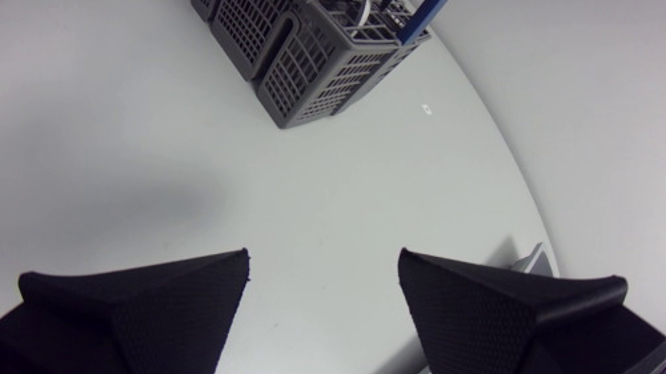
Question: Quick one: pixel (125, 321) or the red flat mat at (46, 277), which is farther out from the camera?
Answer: I'd need a view that shows the red flat mat, and this one doesn't.

Question: Need depth of pixel (247, 226) from the camera. In mm, please.
Answer: 227mm.

Question: What is the distance between pixel (449, 288) and the basket at (300, 47), measured point to point (mm)?
Answer: 207mm.

